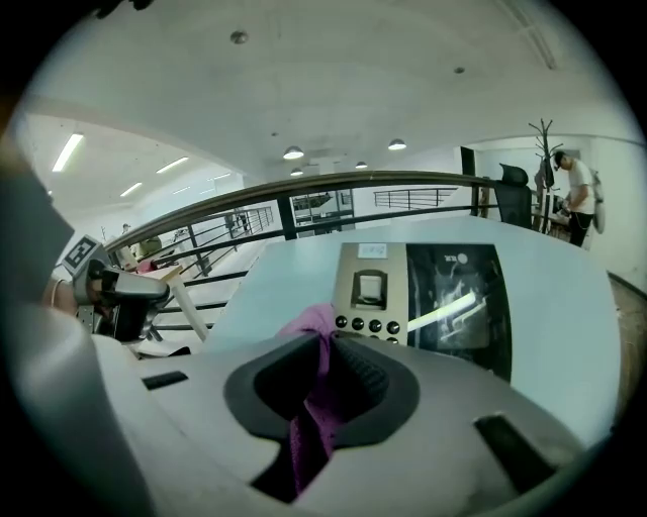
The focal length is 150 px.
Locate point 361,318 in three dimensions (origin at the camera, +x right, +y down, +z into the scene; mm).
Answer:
(29, 50, 114)

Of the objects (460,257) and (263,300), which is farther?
(263,300)

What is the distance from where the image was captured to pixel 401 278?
118 millimetres

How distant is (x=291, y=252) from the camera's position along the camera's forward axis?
51.6 cm

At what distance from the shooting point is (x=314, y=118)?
331.1cm

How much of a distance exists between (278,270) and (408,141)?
578.5 centimetres

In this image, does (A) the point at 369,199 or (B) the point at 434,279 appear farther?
(A) the point at 369,199

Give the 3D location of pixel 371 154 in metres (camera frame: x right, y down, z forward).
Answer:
(1.810, -3.910, 5.109)

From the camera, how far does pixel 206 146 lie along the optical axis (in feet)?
6.773

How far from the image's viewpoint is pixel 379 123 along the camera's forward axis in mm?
3449

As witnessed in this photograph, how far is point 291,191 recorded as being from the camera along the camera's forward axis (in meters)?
0.666

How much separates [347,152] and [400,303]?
6.302 meters

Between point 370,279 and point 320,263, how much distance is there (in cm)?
27.1

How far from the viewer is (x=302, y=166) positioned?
556.7 centimetres

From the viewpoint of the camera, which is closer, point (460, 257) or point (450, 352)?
point (450, 352)

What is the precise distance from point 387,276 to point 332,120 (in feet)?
16.673

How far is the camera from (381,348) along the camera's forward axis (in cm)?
7.5
